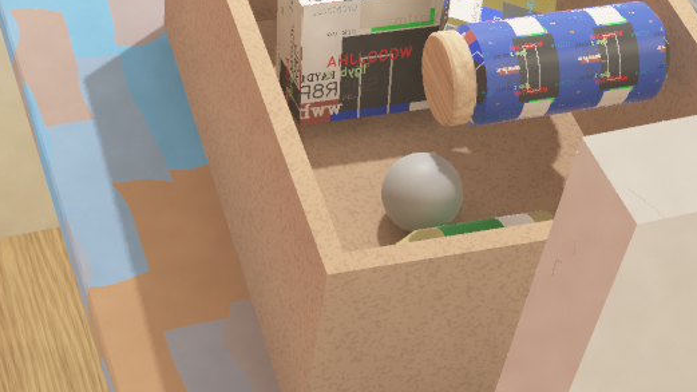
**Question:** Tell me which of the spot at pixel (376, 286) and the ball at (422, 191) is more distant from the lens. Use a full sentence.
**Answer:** In terms of distance to the camera, between the spot at pixel (376, 286) and the ball at (422, 191) the larger belongs to the ball at (422, 191).

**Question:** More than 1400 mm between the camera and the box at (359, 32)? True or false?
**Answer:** false

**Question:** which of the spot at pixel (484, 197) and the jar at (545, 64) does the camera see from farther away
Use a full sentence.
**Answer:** Measured from the camera, the farther of the spot at pixel (484, 197) and the jar at (545, 64) is the spot at pixel (484, 197).

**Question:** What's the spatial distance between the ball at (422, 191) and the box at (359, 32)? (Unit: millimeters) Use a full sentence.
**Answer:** The straight-line distance between the ball at (422, 191) and the box at (359, 32) is 131 mm.

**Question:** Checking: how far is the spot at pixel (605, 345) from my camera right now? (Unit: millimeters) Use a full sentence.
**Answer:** The spot at pixel (605, 345) has a depth from the camera of 259 mm.

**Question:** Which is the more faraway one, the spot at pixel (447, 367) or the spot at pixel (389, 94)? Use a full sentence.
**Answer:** Given the spot at pixel (447, 367) and the spot at pixel (389, 94), the farther one from the lens is the spot at pixel (389, 94).

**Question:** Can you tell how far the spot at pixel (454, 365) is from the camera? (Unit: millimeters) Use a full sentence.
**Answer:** The distance between the lens and the spot at pixel (454, 365) is 880 mm.

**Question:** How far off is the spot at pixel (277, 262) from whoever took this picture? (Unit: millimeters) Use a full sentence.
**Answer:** In camera coordinates, the spot at pixel (277, 262) has a depth of 881 mm.

